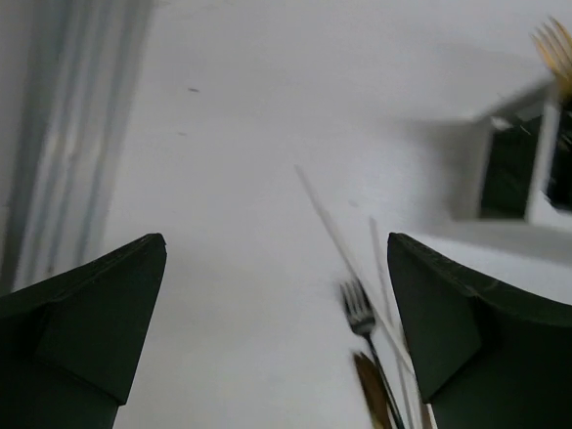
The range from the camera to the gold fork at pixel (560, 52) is 239mm.
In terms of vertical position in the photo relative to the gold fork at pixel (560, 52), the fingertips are further down.
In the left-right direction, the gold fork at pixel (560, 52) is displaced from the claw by 178mm right.
